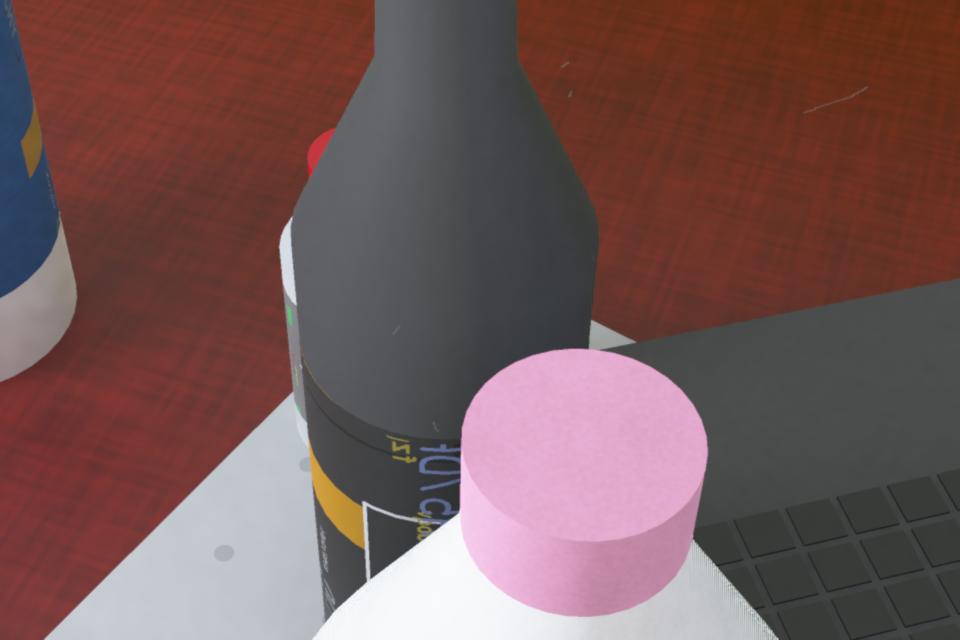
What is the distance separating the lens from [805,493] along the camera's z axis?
57.1 centimetres

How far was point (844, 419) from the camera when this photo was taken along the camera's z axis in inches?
23.37

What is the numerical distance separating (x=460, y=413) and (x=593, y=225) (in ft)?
0.184

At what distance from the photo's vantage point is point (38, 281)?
60.1cm

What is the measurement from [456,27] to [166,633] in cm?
27.5

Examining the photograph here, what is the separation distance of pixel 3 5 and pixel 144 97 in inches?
7.64

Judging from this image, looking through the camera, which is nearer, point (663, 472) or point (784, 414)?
point (663, 472)

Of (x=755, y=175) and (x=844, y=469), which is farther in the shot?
(x=755, y=175)

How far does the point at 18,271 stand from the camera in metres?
0.588

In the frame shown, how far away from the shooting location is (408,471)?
1.371ft

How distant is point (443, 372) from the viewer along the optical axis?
0.389 m

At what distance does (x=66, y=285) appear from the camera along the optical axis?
626mm

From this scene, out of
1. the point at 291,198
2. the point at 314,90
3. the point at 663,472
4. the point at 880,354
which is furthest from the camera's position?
the point at 314,90

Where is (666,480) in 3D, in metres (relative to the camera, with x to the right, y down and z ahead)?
(0.022, 0.019, 0.197)

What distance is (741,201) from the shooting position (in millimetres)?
689

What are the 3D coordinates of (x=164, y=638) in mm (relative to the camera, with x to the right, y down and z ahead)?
(-103, 104, 540)

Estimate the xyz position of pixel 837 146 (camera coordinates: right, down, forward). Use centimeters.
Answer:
(15.4, -7.5, 71.4)

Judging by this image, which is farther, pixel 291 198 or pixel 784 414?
pixel 291 198

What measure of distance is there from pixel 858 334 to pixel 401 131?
30.8cm

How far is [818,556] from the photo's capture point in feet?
1.809

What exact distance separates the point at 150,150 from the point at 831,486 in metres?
0.320

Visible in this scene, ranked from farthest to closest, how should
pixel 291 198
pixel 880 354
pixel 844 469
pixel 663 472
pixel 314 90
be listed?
pixel 314 90 → pixel 291 198 → pixel 880 354 → pixel 844 469 → pixel 663 472

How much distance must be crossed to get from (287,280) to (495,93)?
192 millimetres
